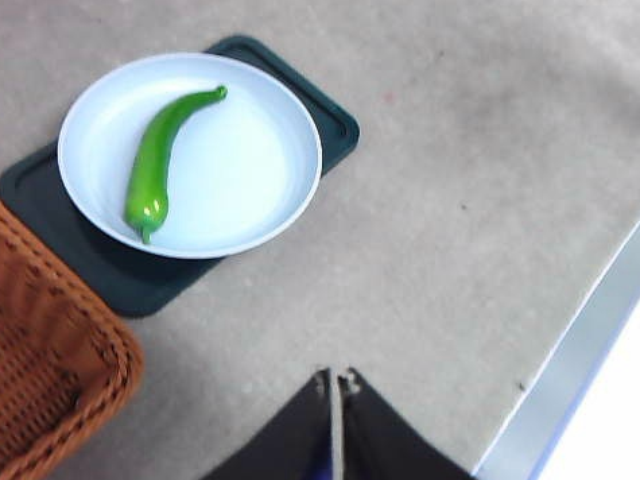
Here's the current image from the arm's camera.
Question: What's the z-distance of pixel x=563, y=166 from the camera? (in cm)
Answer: Close to 57.7cm.

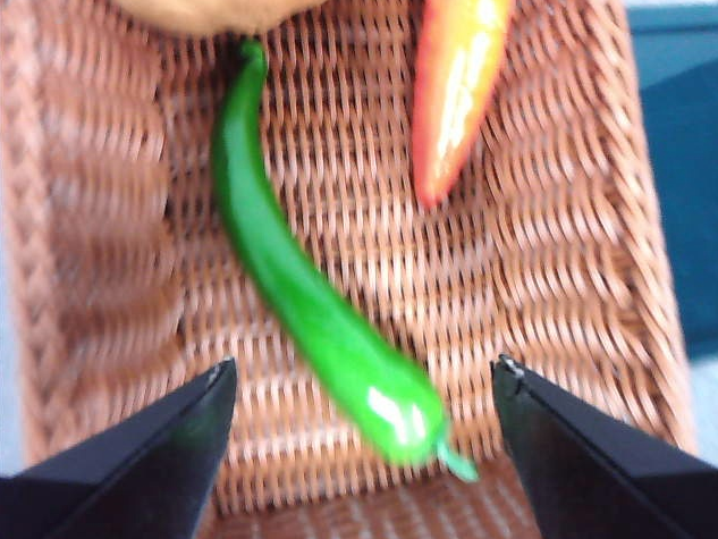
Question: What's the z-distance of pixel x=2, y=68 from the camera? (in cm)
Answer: Close to 14.5cm.

